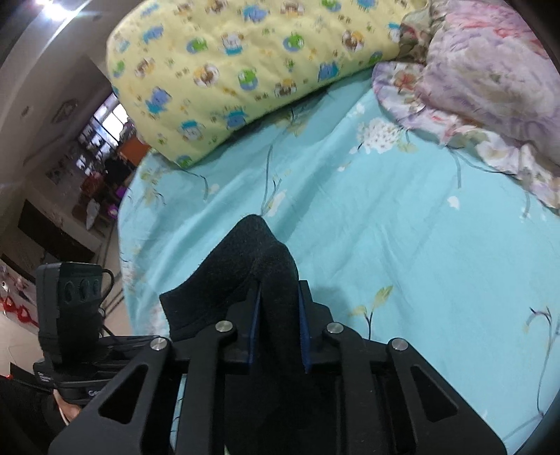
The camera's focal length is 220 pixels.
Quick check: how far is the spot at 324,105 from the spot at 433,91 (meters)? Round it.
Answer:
0.15
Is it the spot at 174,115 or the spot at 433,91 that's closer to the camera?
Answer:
spot at 433,91
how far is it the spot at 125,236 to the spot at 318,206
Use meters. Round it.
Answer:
0.32
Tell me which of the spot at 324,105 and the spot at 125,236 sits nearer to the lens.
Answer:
spot at 324,105
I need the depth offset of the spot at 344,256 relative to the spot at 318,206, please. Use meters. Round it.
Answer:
-0.03
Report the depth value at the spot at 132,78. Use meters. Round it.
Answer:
0.18
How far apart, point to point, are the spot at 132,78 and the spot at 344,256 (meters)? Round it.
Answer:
0.33
